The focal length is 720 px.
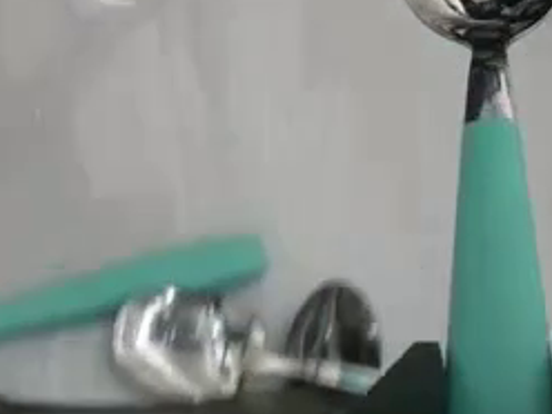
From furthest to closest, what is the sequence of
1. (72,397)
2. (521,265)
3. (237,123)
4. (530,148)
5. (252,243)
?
(530,148) > (237,123) > (252,243) > (72,397) > (521,265)

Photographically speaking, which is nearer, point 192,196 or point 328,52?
point 192,196

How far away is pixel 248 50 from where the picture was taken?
1.147 ft

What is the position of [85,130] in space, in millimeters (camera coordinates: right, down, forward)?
(-74, -31, 315)

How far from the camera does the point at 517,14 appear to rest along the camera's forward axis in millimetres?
137

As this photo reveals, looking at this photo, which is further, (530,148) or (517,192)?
(530,148)

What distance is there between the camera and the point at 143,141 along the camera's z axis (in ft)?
1.045

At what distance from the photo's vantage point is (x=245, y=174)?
32.2cm

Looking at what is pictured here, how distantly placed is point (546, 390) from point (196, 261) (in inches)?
8.26

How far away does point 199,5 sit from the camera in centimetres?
35.4

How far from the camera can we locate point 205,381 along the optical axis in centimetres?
27.3

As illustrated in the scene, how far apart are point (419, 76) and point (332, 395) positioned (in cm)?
17.4

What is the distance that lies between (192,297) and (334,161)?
96mm

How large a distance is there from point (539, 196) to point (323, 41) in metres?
0.134

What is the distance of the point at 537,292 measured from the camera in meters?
0.099

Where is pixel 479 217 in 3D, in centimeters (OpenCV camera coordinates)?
(3.1, 0.1, 10.8)

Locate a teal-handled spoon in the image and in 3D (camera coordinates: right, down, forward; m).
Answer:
(486, 221), at (0.032, 0.002, 0.107)

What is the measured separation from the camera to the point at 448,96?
36.7cm
